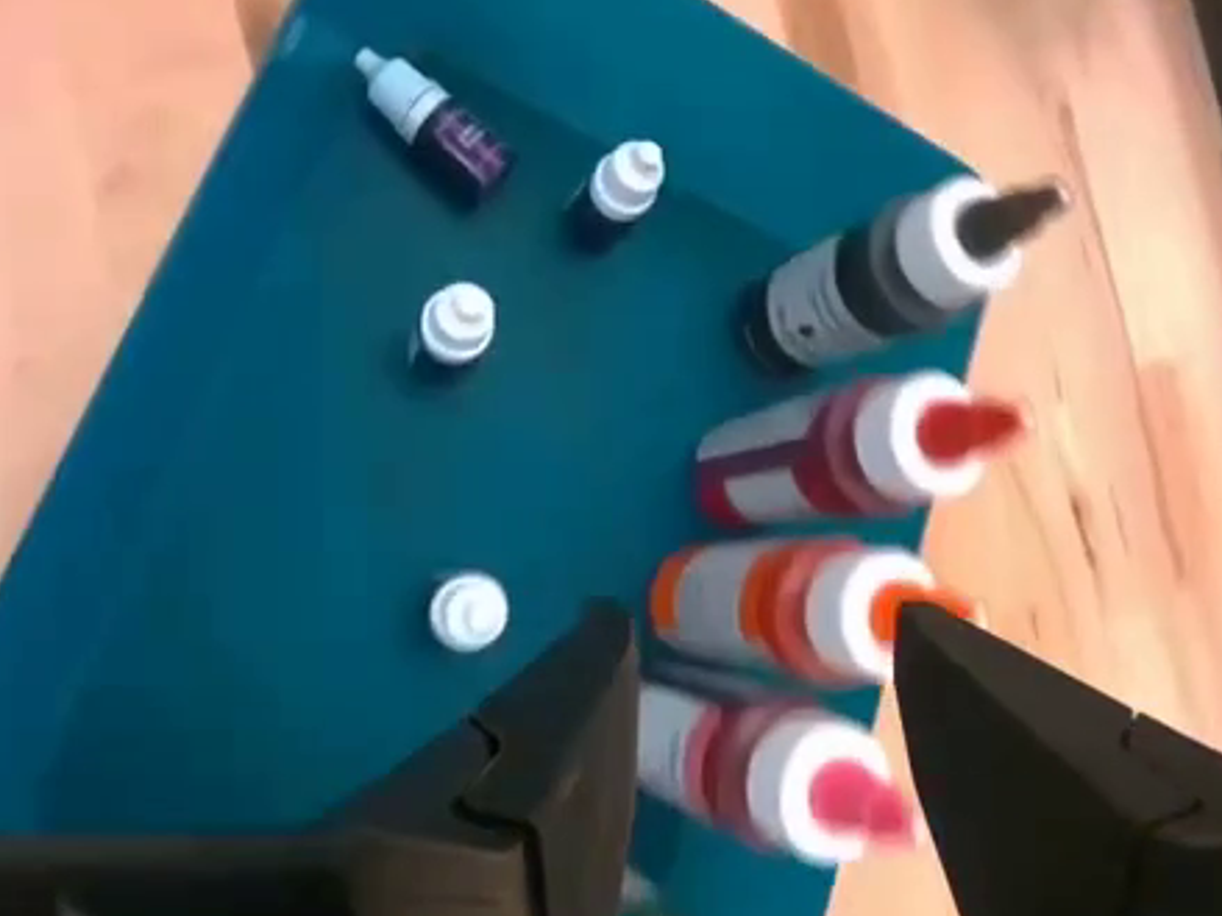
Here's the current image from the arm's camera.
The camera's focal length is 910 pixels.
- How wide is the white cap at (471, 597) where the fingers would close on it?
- 0.8 inches
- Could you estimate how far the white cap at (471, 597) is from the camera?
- 9.3 inches
